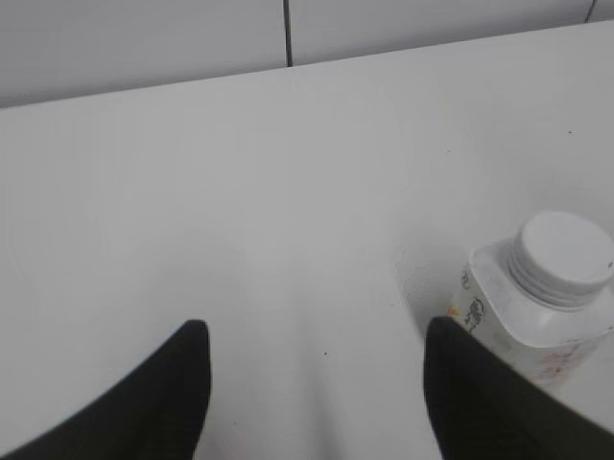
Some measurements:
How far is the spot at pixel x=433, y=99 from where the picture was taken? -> 43.9 cm
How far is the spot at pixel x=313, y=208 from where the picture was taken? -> 35.8 cm
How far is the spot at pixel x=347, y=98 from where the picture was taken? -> 44.9 cm
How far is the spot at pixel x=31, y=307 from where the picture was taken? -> 31.8 cm
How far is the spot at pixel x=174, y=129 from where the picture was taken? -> 43.3 cm
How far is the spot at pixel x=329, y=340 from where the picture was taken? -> 28.5 cm
